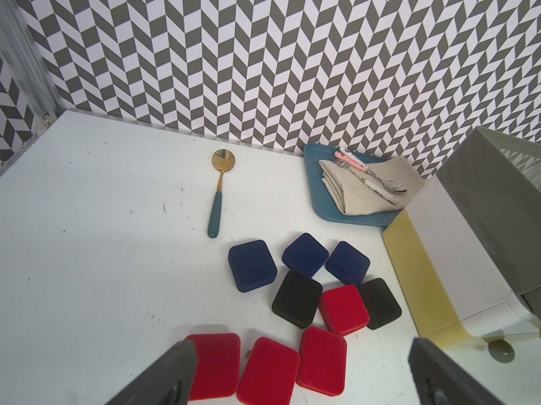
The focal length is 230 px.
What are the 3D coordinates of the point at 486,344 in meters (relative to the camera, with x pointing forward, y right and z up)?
(0.319, 0.347, -0.214)

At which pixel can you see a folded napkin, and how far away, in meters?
(362, 189), 0.452 meters

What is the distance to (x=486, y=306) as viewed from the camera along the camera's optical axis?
222 mm

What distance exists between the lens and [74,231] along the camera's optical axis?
1.067 ft

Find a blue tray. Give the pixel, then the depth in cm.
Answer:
(323, 206), 43.4 cm

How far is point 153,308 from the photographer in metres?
0.277

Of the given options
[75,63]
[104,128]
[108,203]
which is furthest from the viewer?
[104,128]

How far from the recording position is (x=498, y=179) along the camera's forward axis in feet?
0.753

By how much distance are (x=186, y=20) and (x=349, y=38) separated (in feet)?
0.843

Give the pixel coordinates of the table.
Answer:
(88, 262)

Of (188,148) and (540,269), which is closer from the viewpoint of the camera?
(540,269)

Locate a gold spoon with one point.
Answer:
[220, 196]

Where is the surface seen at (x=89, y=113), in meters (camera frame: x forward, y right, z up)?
(0.472, -0.336, 0.153)

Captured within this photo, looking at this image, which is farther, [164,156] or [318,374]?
[164,156]

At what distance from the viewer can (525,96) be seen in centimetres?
43.9

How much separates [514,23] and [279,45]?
38.9 cm

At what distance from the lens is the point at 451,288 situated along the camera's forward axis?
0.869 ft

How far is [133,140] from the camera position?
456mm

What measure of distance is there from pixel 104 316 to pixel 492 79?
0.723m

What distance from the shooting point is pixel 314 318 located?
0.988 feet

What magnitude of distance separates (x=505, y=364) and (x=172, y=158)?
25.33 inches
